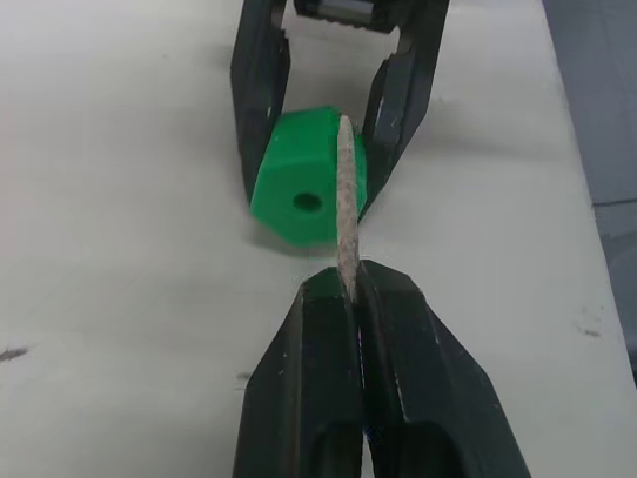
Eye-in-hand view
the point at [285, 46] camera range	14.8 cm.
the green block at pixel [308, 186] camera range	12.6 cm.
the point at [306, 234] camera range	13.6 cm.
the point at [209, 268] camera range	13.7 cm.
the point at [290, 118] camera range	13.9 cm.
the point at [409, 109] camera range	13.7 cm.
